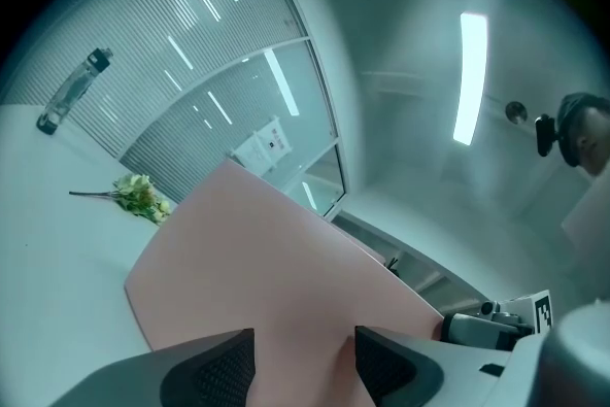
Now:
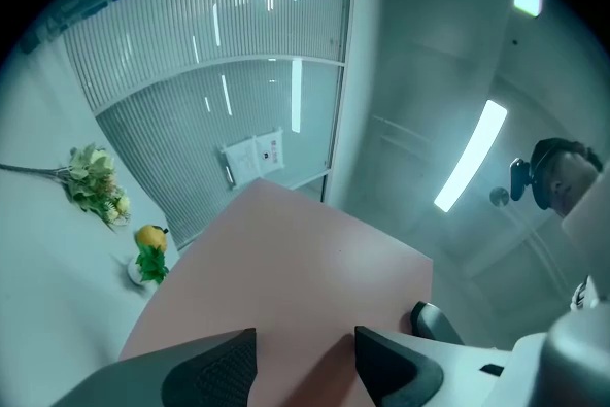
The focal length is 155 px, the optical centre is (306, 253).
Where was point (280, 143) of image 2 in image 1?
[281, 129]
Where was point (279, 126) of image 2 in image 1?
[275, 114]
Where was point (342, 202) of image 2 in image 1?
[362, 165]
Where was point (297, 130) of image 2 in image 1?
[295, 112]
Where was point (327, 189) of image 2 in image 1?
[342, 157]
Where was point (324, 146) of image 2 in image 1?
[323, 118]
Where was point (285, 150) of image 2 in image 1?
[288, 134]
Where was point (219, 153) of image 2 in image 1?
[230, 156]
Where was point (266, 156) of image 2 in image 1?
[272, 145]
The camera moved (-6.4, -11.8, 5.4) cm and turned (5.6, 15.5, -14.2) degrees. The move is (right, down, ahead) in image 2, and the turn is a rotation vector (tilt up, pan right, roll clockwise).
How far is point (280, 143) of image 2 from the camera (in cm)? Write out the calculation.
Same point in image 1: (281, 129)
Lens distortion: too large to triangulate
Depth ≈ 110.0 cm
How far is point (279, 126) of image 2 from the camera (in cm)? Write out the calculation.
Same point in image 1: (275, 114)
Lens distortion: too large to triangulate
Depth ≈ 98.8 cm
